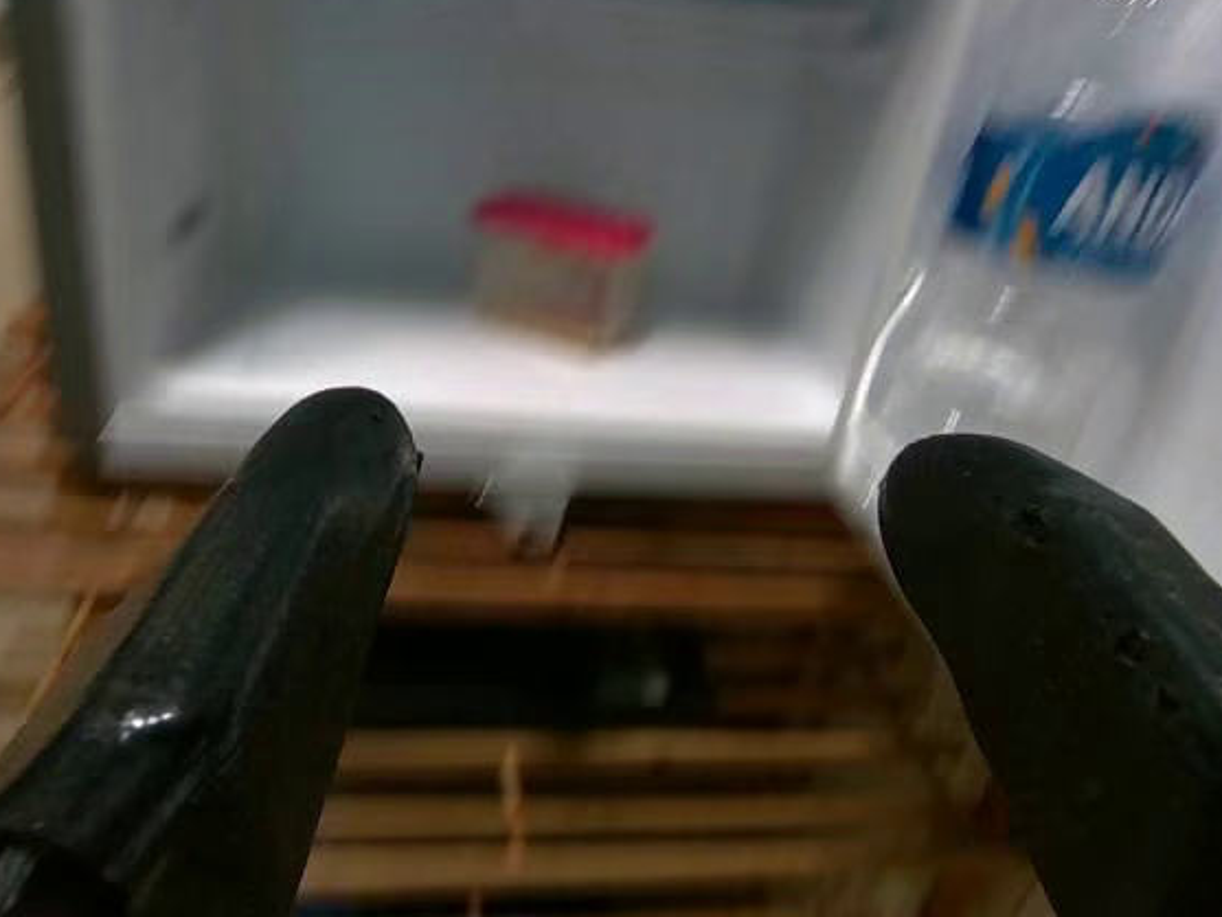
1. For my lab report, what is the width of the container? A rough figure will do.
90 mm
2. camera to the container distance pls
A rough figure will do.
466 mm
